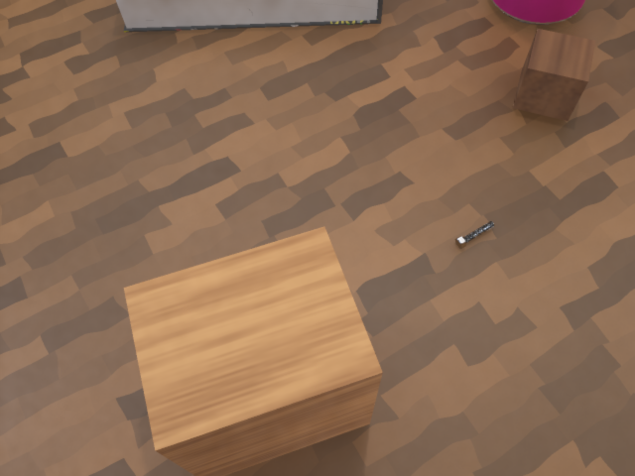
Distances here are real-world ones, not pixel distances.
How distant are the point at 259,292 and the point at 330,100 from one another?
0.505ft

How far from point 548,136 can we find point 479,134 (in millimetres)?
33

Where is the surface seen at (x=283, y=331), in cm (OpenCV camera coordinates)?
(-1.0, 2.7, 17.0)

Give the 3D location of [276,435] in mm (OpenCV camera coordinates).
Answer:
(-13, 63, 188)

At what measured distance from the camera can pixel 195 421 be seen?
0.519ft

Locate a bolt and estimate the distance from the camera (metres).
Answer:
[473,234], 0.258 metres

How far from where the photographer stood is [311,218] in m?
0.268

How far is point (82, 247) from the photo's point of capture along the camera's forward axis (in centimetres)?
26.4

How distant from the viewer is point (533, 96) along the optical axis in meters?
0.285

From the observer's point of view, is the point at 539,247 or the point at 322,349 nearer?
the point at 322,349

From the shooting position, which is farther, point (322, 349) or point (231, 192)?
point (231, 192)

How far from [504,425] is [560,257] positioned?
7.8cm

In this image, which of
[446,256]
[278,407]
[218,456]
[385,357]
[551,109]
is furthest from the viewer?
[551,109]

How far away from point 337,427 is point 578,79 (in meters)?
0.187

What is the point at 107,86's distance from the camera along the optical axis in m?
0.310

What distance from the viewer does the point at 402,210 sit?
0.881 ft

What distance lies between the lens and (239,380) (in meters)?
0.163

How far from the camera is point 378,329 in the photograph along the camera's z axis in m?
0.242
